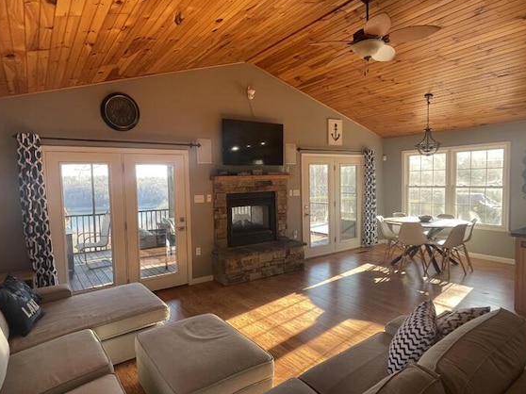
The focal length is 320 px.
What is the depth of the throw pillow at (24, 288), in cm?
273.9
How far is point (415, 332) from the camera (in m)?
1.626
